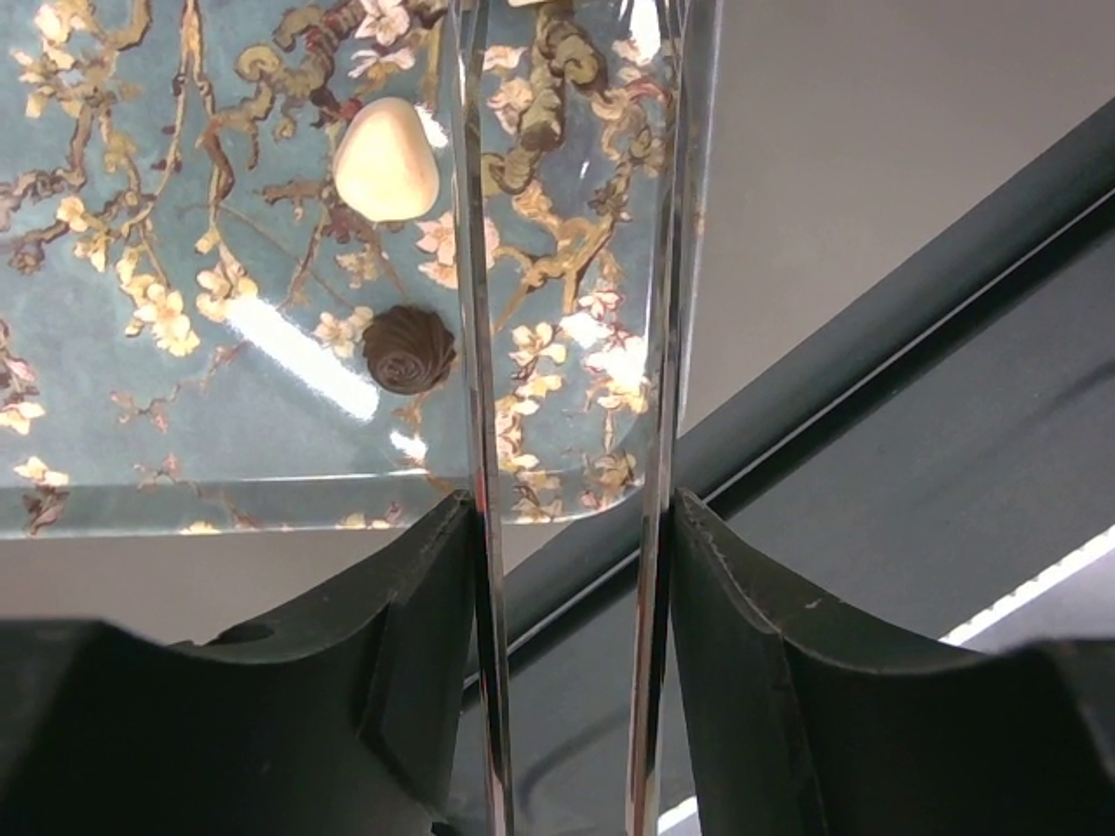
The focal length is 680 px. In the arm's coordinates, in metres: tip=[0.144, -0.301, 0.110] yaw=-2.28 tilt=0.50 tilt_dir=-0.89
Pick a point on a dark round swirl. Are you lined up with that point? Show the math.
Dark round swirl: at (408, 340)
Where the gripper would land: (548, 374)
Gap right in the picture ≈ -0.045 m
Gap up in the picture ≈ 0.017 m
Picture right, in the arm's axes = (cos(yaw), sin(yaw)) = (cos(-2.28), sin(-2.28)) = (-0.651, -0.759)
Picture up, in the arm's axes = (-sin(yaw), cos(yaw)) = (0.759, -0.651)
Move = gap right × picture right + gap up × picture up = -0.045 × (-0.651, -0.759) + 0.017 × (0.759, -0.651) = (0.042, 0.023) m
New position = tip + move = (0.144, -0.301) + (0.042, 0.023) = (0.186, -0.278) m
Distance to move = √(0.042² + 0.023²) = 0.048 m
Lined up (within 0.02 m)? 0.048 ≥ 0.02, so no
